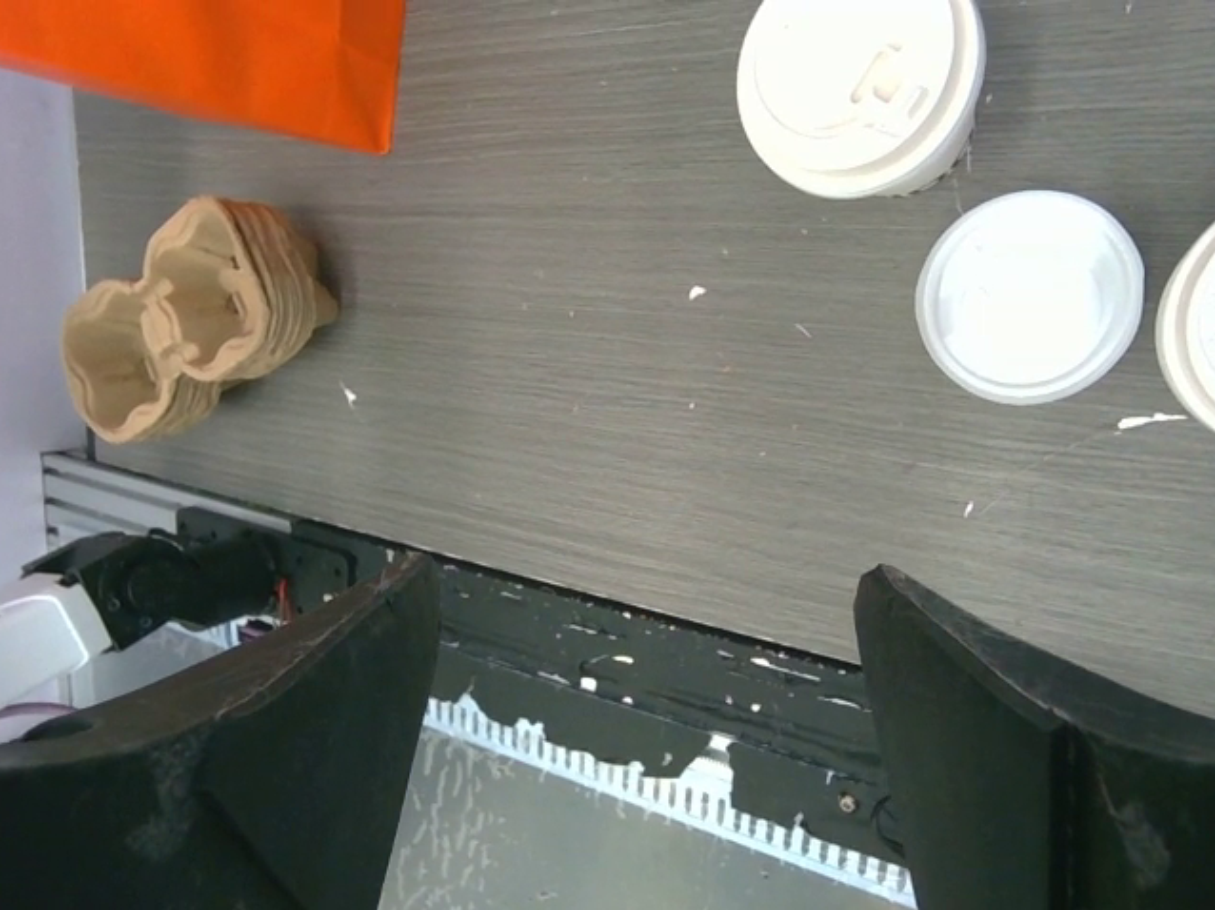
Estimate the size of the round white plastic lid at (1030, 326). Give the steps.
Physical span ≈ 9.1 cm
Endpoints: (1030, 191), (1030, 402)
Span in the image = 402 − 191 = 211 px
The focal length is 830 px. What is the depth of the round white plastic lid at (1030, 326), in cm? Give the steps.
Distance = focal length × physical span ÷ span in the image = 830 × 9.1 ÷ 211 = 35.8 cm
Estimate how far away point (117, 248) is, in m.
0.688
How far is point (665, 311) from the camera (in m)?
0.470
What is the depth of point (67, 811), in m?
0.054
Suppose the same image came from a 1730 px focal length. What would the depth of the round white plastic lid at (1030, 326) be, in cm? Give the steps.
Distance = focal length × physical span ÷ span in the image = 1730 × 9.1 ÷ 211 = 74.6 cm
